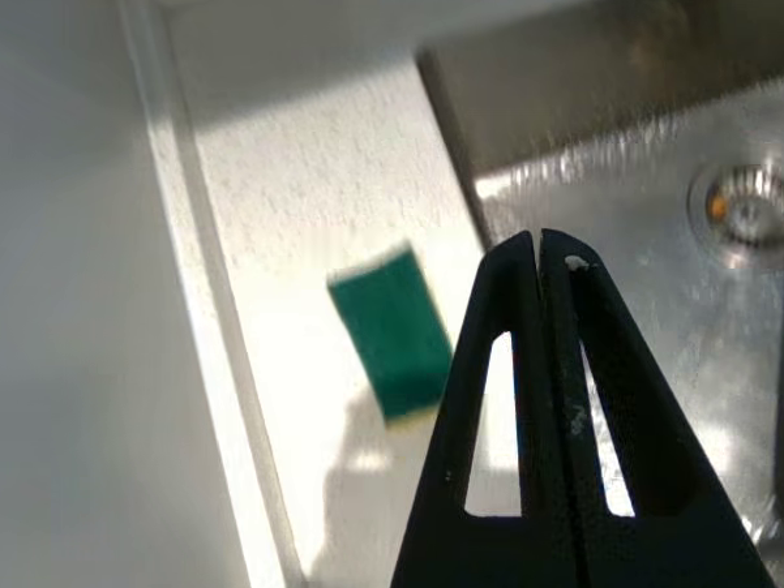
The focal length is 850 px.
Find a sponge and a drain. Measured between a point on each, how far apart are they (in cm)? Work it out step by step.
Sponge: pixel (394, 331), depth ≈ 48.5 cm
Drain: pixel (753, 209), depth ≈ 74.2 cm
Gap across the image ≈ 30.7 cm
Depth gap = 74.2 - 48.5 = 25.7 cm
Total distance = √(gap across the image² + depth gap²) = √(30.7² + 25.7²) = 40.0 cm
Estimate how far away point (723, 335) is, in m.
0.71
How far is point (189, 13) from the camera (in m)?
0.57
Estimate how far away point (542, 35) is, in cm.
59.8
